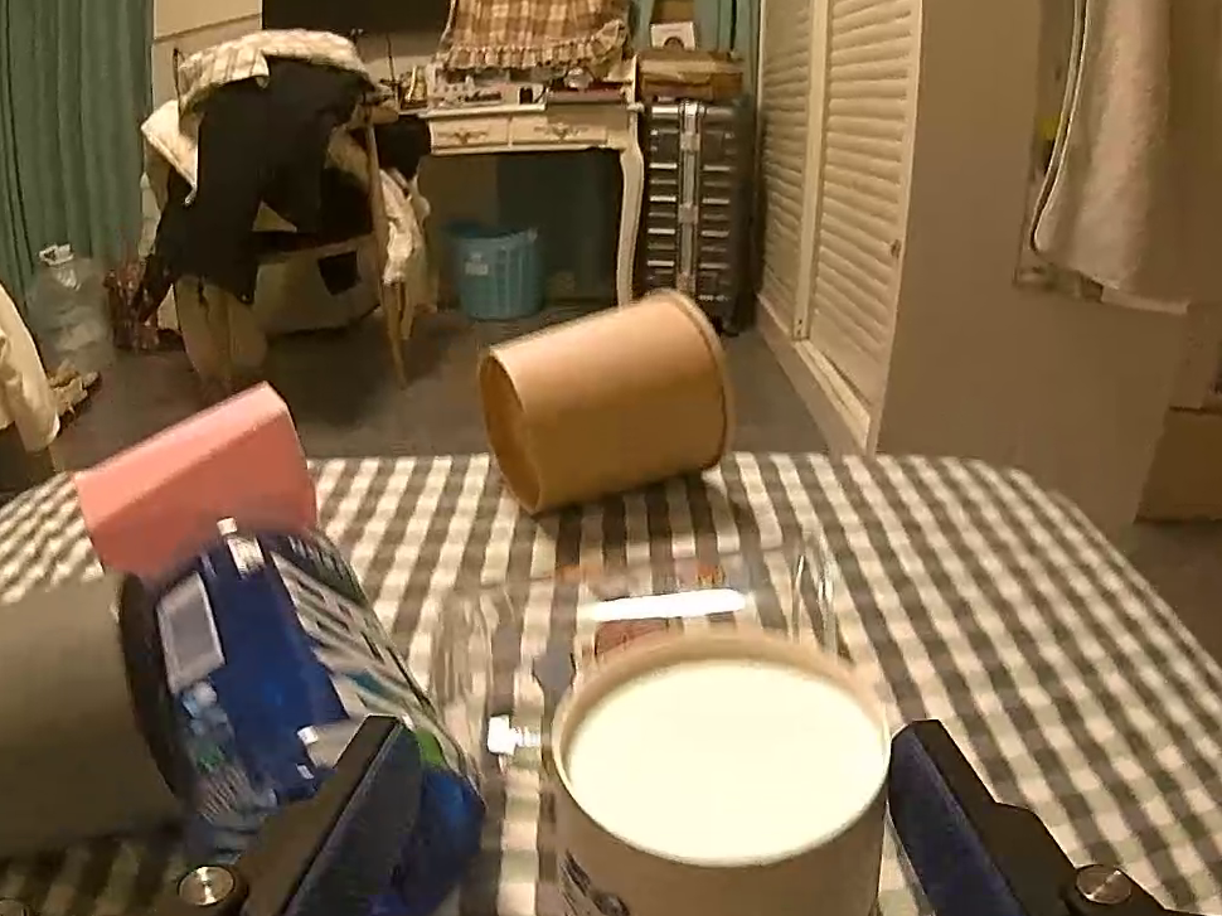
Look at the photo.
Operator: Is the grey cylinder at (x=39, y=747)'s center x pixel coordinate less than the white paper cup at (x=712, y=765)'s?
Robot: yes
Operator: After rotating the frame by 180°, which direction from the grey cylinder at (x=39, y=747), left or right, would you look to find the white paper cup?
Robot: left
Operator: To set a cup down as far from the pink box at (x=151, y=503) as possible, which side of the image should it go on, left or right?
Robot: right
